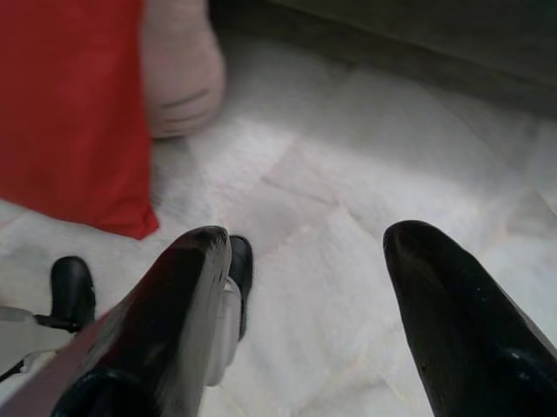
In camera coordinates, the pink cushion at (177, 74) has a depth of 44.3 centimetres.
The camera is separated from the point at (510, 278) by 63.6 centimetres.
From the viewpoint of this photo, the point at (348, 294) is 62.5 centimetres away.
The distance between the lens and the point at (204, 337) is 7.9 centimetres.
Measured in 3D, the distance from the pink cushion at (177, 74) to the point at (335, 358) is 52.4 centimetres.
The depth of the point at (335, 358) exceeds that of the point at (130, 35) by 27.6 centimetres.
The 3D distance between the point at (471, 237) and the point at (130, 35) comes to 61.8 centimetres.
